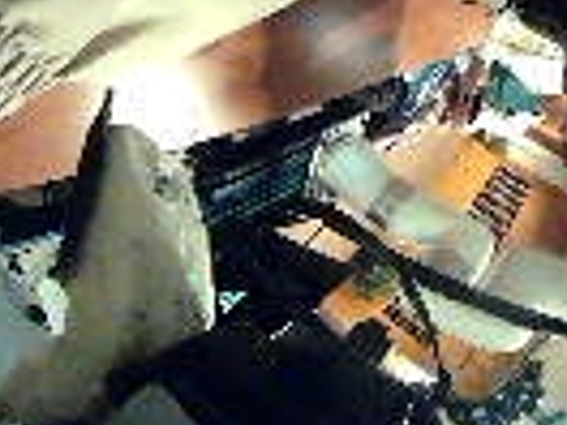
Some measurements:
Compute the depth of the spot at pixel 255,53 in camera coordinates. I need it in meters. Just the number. 0.250
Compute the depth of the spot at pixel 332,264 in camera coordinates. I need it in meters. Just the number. 0.608
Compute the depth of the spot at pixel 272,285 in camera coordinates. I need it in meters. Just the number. 0.522
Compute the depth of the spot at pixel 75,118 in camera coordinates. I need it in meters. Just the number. 0.201
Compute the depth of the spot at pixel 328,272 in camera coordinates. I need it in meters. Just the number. 0.594
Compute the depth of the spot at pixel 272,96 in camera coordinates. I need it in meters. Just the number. 0.307
